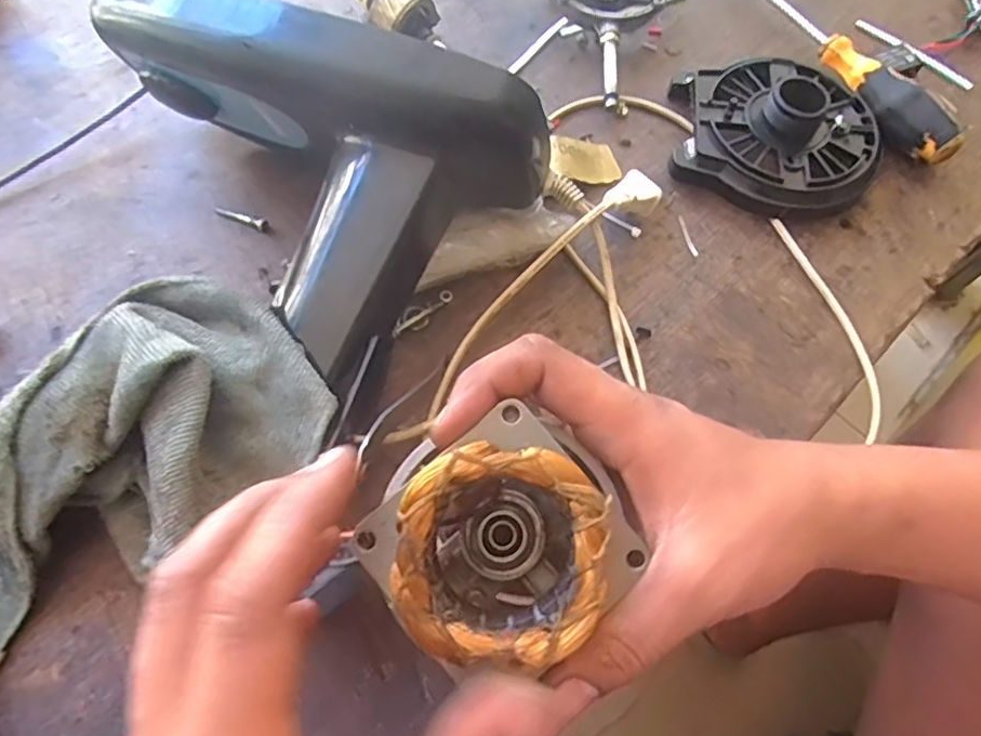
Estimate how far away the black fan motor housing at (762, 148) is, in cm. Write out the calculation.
Edge pixels: (671, 152), (883, 151)
Actual span: about 13.0 cm
Span in pixels = sqrt((883 - 671)^2 + (152 - 151)^2) = 212 px
Focal length: about 640 px
Distance from the camera = focal length * actual span / span in pixels = 640 * 13.0 / 212 = 39.2 cm
